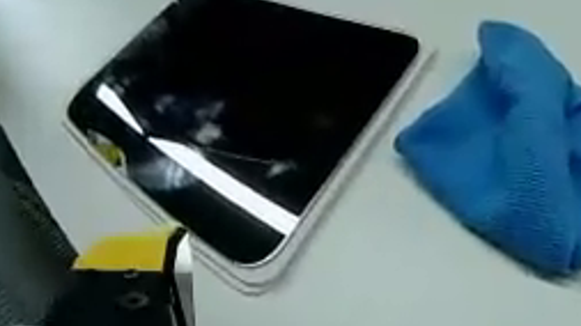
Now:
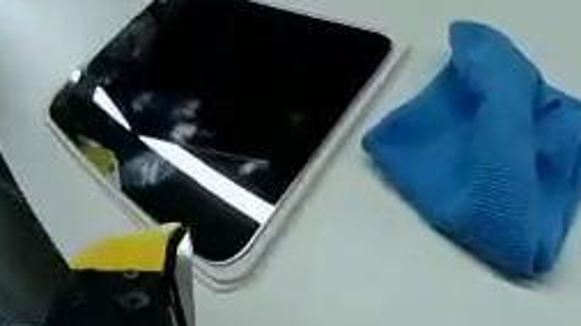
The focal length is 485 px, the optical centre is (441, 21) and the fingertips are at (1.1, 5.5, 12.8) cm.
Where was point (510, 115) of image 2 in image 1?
[542, 115]
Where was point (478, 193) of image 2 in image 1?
[513, 193]
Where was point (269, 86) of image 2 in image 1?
[295, 87]
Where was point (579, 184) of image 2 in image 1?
out of view
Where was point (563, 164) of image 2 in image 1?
out of view
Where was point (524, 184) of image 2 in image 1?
[558, 183]
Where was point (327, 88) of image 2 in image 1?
[354, 90]
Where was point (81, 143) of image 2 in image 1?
[95, 141]
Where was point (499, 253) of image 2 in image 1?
[533, 251]
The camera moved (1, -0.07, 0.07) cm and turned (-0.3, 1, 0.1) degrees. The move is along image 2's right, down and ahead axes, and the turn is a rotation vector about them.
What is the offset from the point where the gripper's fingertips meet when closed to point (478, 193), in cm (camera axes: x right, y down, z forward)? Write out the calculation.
In image 1: (513, 193)
Lens distortion: small
Without the rotation = (513, 193) rotated by (0.3, -1, -0.1) degrees = (505, 190)
Parallax in x = 505 - 478 = 27 px
Pixels from centre = 505 - 441 = 64 px
Depth = (focal length * move right - pixels from centre * move ahead) / parallax = (485 * 1 - 64 * 0.07) / 27 = (485 - 4.48) / 27 = 480.52 / 27 = 17.8 cm
Right of the camera: about 1.4 cm
Down from the camera: about 6.6 cm
Offset = (right, down, depth) - fingertips = (1.4, 6.6, 17.8) - (1.1, 5.5, 12.8) = (0.3, 1.1, 5.0) cm
Would the fingertips close on that exact spot? no
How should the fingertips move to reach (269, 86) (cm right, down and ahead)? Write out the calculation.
In image 1: (295, 87)
Lens distortion: too large to triangulate
Depth by eye: about 25.4 cm
Right of the camera: about -9.5 cm
Down from the camera: about 3.5 cm
Offset = (right, down, depth) - fingertips = (-9.5, 3.5, 25.4) - (1.1, 5.5, 12.8) = (-10.6, -2.0, 12.6) cm
Would the fingertips close on that exact spot? no
